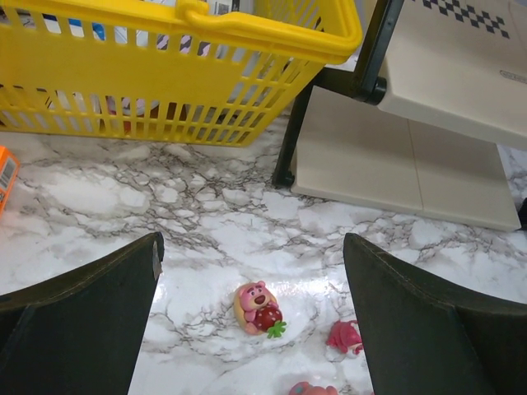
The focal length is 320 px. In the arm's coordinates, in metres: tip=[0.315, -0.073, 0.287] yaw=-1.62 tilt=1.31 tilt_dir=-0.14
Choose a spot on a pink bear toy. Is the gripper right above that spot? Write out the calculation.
Pink bear toy: at (344, 337)
Spot straight below the gripper: (183, 305)
Gap right in the image ≈ 0.192 m
Gap up in the image ≈ -0.036 m
Image right, in the arm's axes = (cos(yaw), sin(yaw)) = (cos(-1.62), sin(-1.62)) = (-0.049, -0.999)
Image up, in the arm's axes = (-sin(yaw), cos(yaw)) = (0.999, -0.049)
Move = gap right · image right + gap up · image up = 0.192 · (-0.049, -0.999) + (-0.036) · (0.999, -0.049) = (-0.045, -0.190) m
Goal = tip + move = (0.315, -0.073) + (-0.045, -0.190) = (0.270, -0.263) m
Distance to move = √((-0.045)² + (-0.190)²) = 0.195 m
Lined up (within 0.02 m)? 0.195 ≥ 0.02, so no
